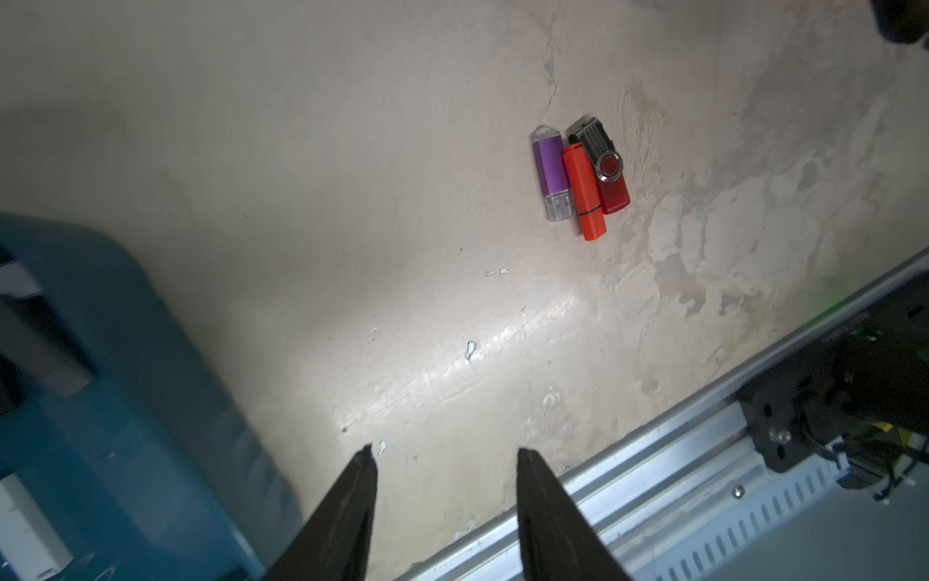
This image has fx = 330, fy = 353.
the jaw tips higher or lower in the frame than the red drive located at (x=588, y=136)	lower
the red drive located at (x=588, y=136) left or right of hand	right
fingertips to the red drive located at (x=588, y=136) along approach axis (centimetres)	15.3
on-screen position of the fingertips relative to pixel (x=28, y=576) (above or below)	above
